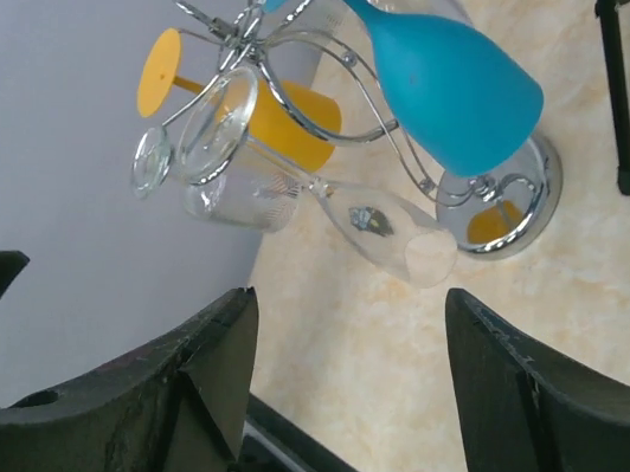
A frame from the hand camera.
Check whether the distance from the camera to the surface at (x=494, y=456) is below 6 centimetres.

No.

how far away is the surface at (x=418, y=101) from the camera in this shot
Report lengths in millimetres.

295

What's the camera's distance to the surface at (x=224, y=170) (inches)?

11.5

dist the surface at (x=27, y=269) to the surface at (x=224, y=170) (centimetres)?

62.5

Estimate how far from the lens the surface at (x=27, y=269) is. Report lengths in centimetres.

78.8

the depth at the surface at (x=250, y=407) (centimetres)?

79.9

